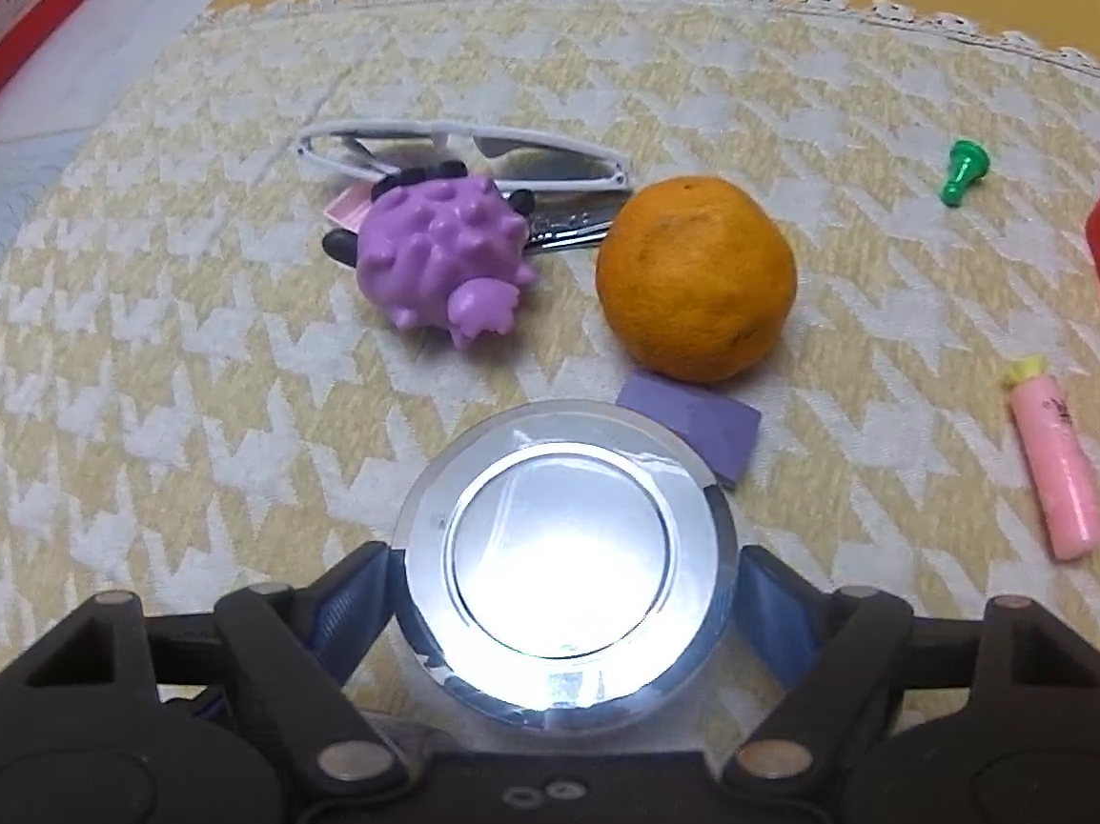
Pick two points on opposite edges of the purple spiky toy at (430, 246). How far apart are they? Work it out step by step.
Actual span ≈ 5.1 cm
Endpoints: (364, 217), (522, 287)
Apparent span = √((522 − 364)² + (287 − 217)²) = 173 px
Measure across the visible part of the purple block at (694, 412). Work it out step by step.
Actual span ≈ 3.6 cm
Endpoints: (641, 373), (751, 454)
Apparent span = √((751 − 641)² + (454 − 373)²) = 137 px
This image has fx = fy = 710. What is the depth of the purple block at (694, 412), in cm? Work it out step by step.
Distance from the camera = focal length × actual span ÷ apparent span = 710 × 3.6 ÷ 137 = 18.7 cm
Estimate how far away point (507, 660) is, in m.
0.12
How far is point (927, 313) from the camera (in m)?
0.21
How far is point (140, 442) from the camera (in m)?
0.22
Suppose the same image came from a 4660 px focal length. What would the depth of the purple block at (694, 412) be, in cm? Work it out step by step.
Distance from the camera = focal length × actual span ÷ apparent span = 4660 × 3.6 ÷ 137 = 122.5 cm
